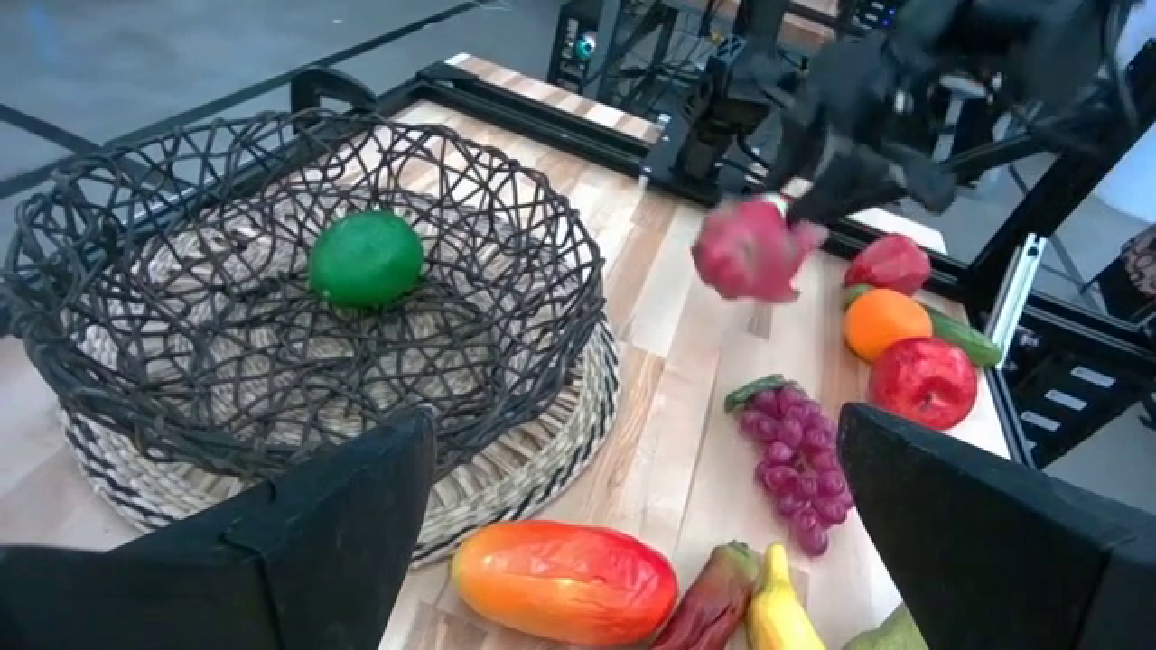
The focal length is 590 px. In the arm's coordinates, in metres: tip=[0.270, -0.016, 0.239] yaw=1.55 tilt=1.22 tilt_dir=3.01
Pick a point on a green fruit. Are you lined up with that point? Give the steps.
Green fruit: pixel (367, 255)
Going straight down, the gripper lands: below the picture
Offset right in the picture ≈ -0.119 m
Offset up in the picture ≈ 0.275 m
Picture right, in the arm's axes = (cos(yaw), sin(yaw)) = (cos(1.55), sin(1.55)) = (0.021, 1.000)
Picture up, in the arm's axes = (-sin(yaw), cos(yaw)) = (-1.000, 0.021)
Move = offset right × picture right + offset up × picture up = -0.119 × (0.021, 1.000) + 0.275 × (-1.000, 0.021) = (-0.277, -0.113) m
New position = tip + move = (0.270, -0.016) + (-0.277, -0.113) = (-0.007, -0.129) m
Length of the move = √((-0.277)² + (-0.113)²) = 0.299 m
Lined up (within 0.02 m)? 0.299 ≥ 0.02, so no
